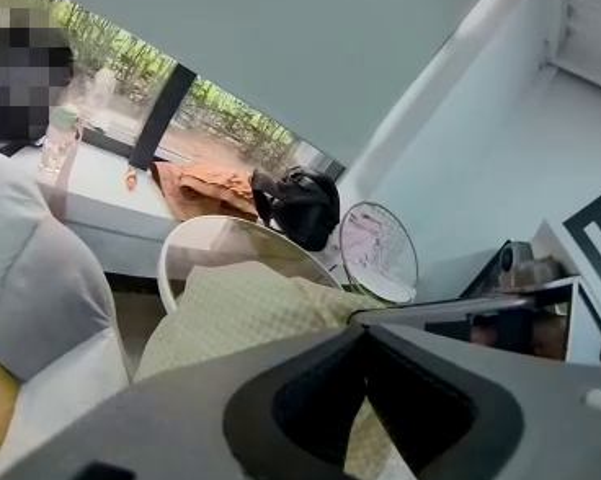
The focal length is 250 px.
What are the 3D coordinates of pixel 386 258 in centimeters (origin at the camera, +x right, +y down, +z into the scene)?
(43.1, 10.4, 121.0)

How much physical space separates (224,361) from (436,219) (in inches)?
83.58

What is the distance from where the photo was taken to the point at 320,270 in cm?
97.5

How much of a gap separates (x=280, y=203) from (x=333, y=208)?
0.27m

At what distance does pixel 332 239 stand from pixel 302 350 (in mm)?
1026

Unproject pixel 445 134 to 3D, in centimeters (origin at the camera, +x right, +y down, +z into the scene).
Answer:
(81.4, -60.1, 116.3)

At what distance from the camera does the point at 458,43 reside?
3.001 ft

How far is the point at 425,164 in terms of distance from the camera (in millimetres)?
1259

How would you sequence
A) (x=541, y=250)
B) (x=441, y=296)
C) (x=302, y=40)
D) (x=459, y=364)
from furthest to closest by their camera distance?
(x=441, y=296), (x=302, y=40), (x=541, y=250), (x=459, y=364)

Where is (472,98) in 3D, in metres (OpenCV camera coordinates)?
(0.984, -0.826, 1.060)

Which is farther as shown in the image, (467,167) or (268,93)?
(467,167)

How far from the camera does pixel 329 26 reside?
2.344 ft

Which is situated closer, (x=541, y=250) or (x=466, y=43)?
(x=541, y=250)

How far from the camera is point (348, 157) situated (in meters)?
1.23

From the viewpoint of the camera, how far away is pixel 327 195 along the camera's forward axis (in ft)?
3.47

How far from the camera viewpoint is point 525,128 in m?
1.35

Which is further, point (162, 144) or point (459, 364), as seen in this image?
point (162, 144)

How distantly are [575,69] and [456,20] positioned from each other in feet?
4.95

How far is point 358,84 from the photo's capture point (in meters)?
0.94

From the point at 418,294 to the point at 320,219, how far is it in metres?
1.36

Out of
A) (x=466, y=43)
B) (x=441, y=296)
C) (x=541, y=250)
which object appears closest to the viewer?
(x=541, y=250)

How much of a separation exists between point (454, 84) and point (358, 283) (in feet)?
3.65

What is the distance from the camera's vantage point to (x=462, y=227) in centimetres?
170.5
